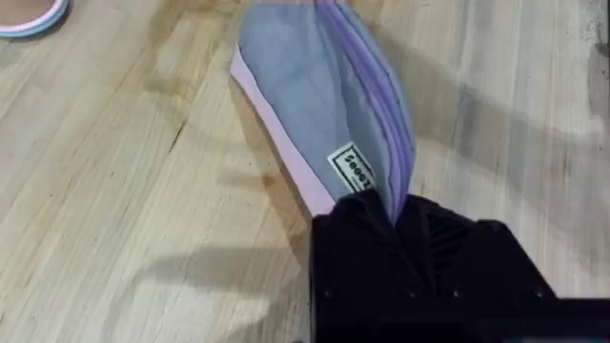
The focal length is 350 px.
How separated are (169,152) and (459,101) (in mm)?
268

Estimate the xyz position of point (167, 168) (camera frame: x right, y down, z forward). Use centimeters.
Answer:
(-11.0, -0.6, 28.2)

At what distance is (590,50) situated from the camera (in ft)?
1.20

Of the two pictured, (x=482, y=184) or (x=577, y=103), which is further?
(x=577, y=103)

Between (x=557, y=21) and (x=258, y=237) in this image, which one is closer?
(x=258, y=237)

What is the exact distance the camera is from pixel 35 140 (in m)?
0.28

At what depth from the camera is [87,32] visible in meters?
0.32

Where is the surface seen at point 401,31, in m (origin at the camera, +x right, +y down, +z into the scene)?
(0.101, -0.145, 0.351)

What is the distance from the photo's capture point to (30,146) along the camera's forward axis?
0.28 metres

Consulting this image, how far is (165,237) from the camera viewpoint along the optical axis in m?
0.26

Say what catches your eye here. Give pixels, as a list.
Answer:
- bag (315, 105)

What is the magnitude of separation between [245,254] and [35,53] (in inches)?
10.14

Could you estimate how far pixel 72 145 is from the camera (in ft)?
0.92

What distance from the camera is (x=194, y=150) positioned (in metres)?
0.29

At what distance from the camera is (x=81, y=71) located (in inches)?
11.95

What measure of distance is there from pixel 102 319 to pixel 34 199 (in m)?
0.11

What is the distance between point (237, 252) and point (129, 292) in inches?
3.18

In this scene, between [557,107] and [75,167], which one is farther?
[557,107]
